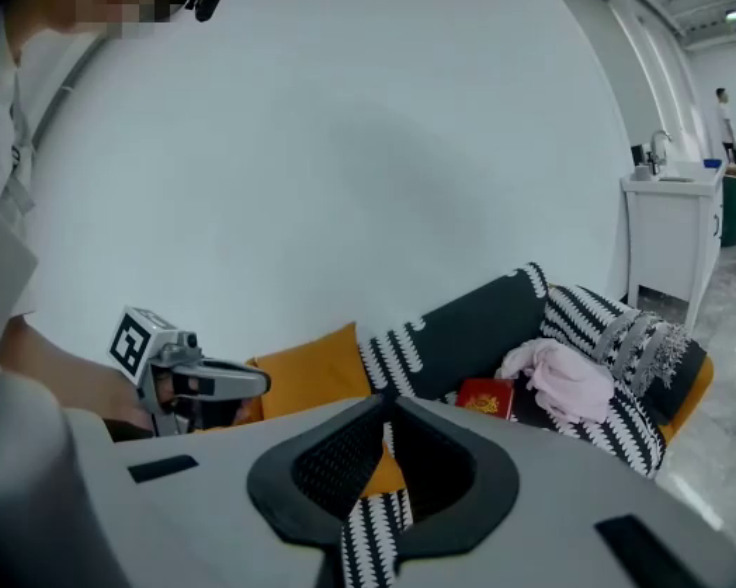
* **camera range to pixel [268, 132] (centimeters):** 53.8
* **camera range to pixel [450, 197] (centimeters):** 61.7
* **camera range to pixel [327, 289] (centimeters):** 68.1
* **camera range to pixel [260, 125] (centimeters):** 52.9
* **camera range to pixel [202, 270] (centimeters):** 64.5
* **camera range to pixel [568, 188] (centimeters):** 59.2
